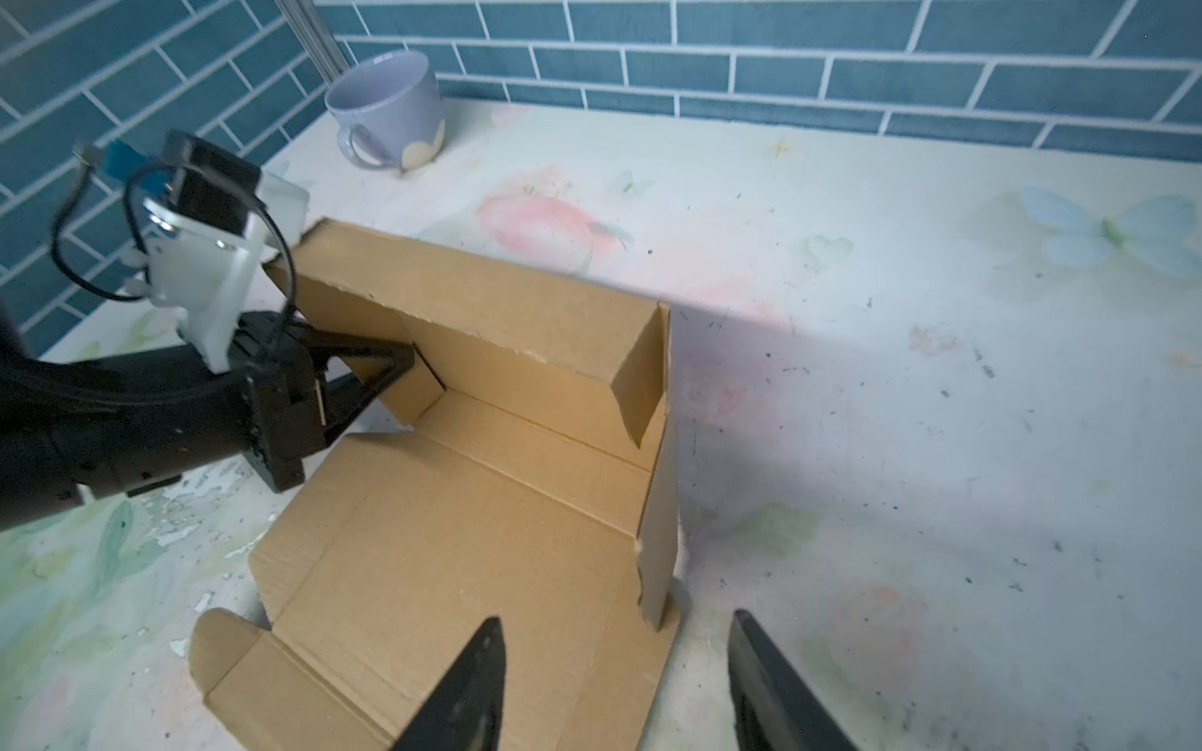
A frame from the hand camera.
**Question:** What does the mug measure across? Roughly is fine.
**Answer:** 0.11 m

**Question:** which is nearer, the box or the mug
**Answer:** the box

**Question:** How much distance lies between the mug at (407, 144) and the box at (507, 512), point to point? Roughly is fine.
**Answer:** 0.42 m

